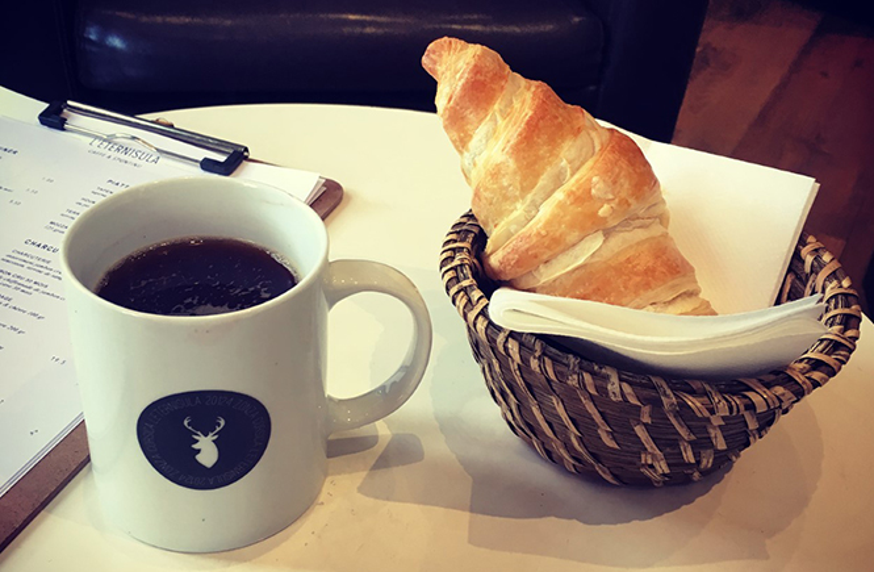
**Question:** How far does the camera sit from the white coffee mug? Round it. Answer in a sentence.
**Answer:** The camera sees the white coffee mug at a depth of 39 centimetres.

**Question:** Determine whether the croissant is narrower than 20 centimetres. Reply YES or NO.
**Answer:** YES

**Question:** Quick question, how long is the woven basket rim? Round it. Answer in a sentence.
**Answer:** The longest measurement of the woven basket rim is around 14 centimetres.

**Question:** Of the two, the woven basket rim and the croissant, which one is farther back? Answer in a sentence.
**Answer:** Of the woven basket rim and the croissant, the one sitting further away is the croissant.

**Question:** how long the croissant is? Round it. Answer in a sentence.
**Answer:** Along its longest axis, the croissant measures 14 centimetres.

